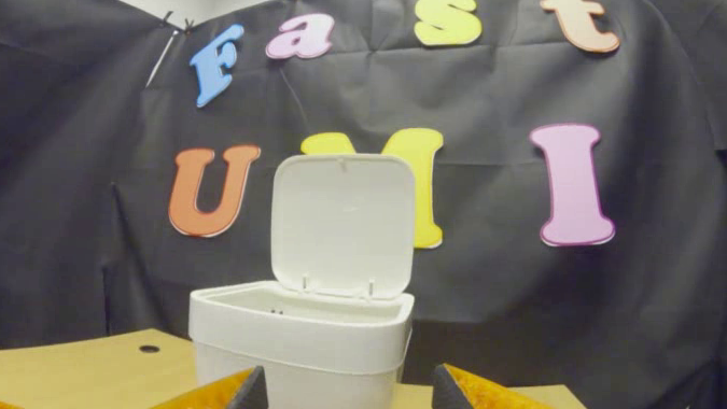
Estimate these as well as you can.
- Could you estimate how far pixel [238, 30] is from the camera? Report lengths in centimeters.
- It's roughly 108.7 centimeters from the lens.
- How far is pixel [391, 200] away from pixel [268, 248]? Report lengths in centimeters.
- Best guess: 51.4 centimeters.
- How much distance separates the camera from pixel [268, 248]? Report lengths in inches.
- Depth: 33.1 inches.
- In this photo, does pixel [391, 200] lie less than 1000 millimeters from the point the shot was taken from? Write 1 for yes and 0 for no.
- 1
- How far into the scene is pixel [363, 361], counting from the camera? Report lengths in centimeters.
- Somewhere near 23.9 centimeters.
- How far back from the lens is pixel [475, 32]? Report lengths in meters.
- The depth is 0.794 meters.
